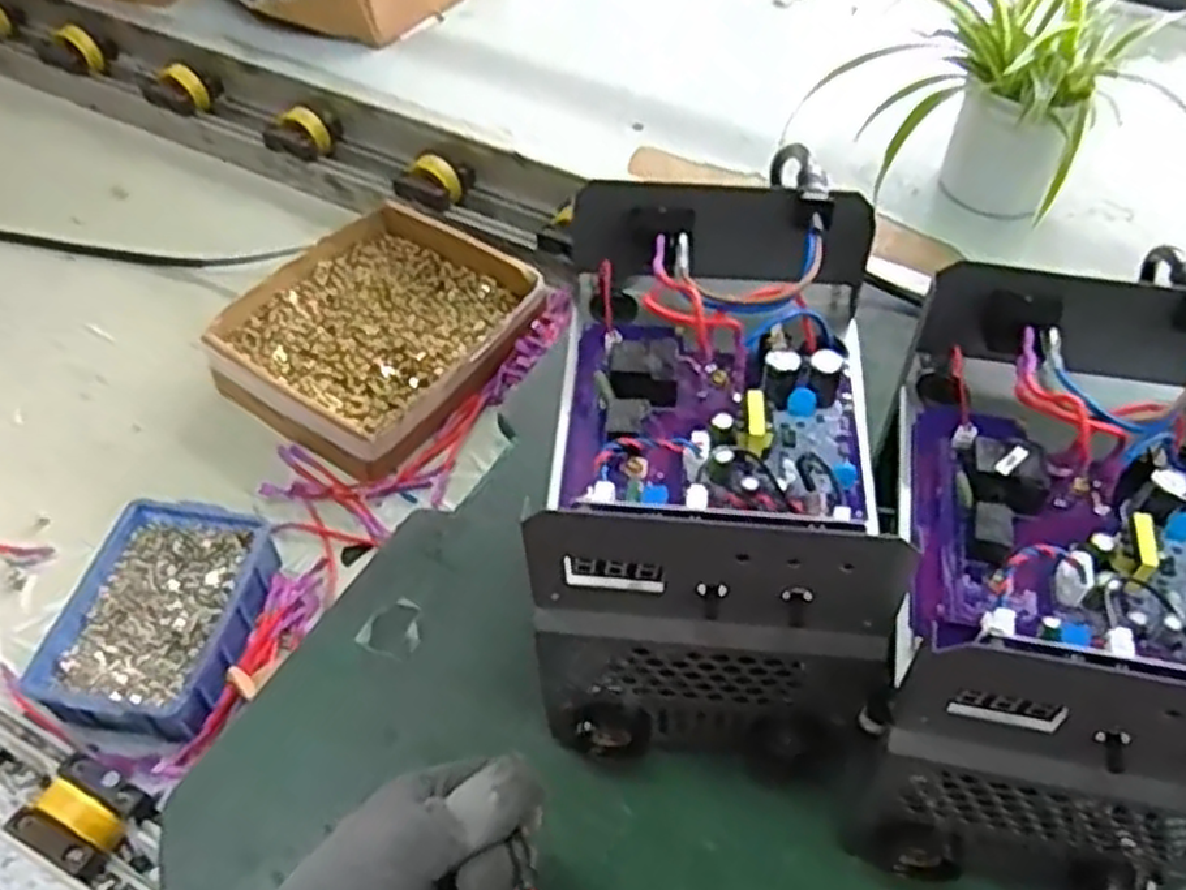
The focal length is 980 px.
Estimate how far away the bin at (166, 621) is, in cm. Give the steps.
Opposite edges: (225, 509), (93, 728)
Real size ≈ 16.1 cm
Size in pixels = √((225 − 93)² + (728 − 509)²) = 256 px
Distance from the camera = focal length × real size / size in pixels = 980 × 16.1 / 256 = 61.6 cm
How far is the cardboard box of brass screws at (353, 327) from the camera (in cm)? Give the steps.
Opposite edges: (273, 430), (475, 238)
Real size ≈ 22.1 cm
Size in pixels = √((475 − 273)² + (430 − 238)²) = 279 px
Distance from the camera = focal length × real size / size in pixels = 980 × 22.1 / 279 = 77.6 cm
